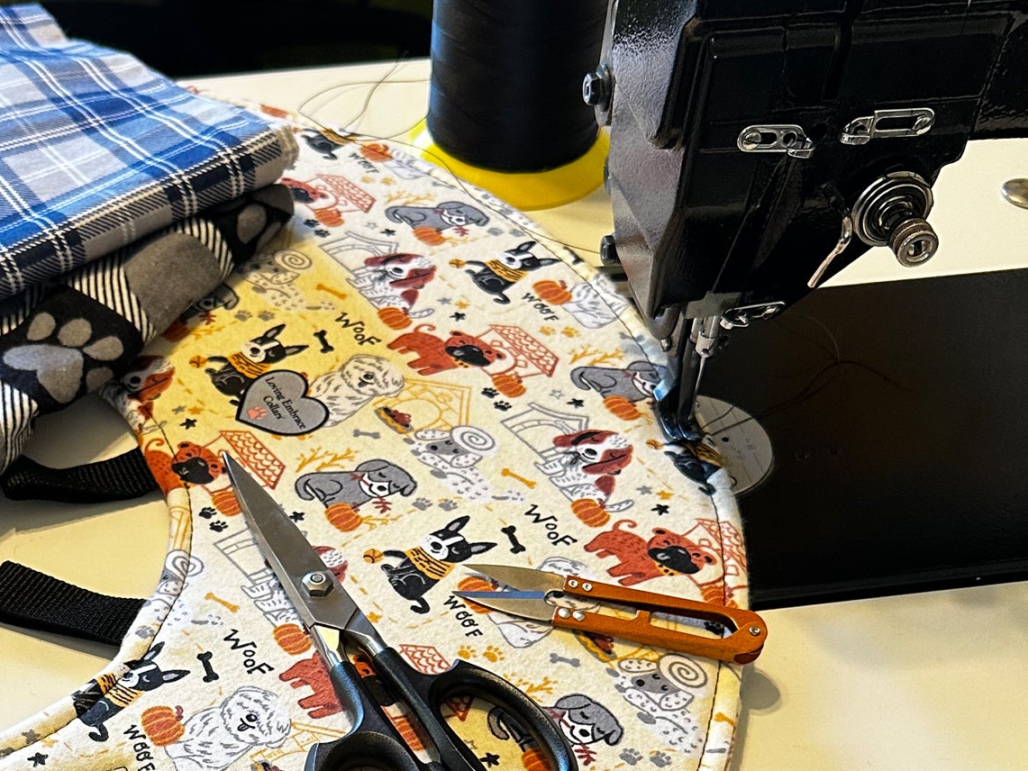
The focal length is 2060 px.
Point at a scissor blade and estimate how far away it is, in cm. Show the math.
Position in the image: (289, 553)
Edges: (226, 454), (340, 629)
Apparent size = sqrt((340 - 226)^2 + (629 - 454)^2) = 209 px
Actual size: about 8.4 cm
Depth = focal length * actual size / apparent size = 2060 * 8.4 / 209 = 82.8 cm
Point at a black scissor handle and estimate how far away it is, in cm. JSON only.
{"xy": [373, 756], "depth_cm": 76.2}
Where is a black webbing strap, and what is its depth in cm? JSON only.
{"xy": [55, 605], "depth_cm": 84.2}
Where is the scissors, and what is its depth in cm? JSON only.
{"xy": [417, 704], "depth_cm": 77.0}
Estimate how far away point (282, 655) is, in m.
0.81
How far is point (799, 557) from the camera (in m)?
0.86
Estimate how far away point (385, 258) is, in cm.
99.1
